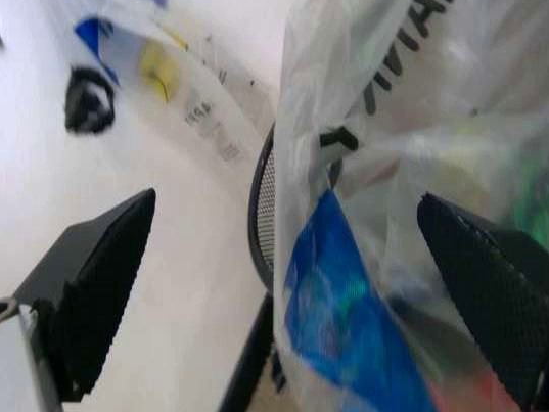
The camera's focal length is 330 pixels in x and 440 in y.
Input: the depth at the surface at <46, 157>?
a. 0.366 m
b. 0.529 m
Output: a
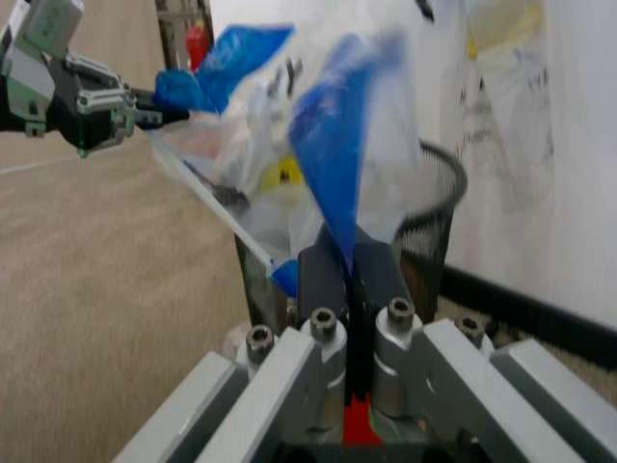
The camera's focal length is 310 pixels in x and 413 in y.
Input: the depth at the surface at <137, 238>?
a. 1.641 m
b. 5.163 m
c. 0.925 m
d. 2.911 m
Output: c
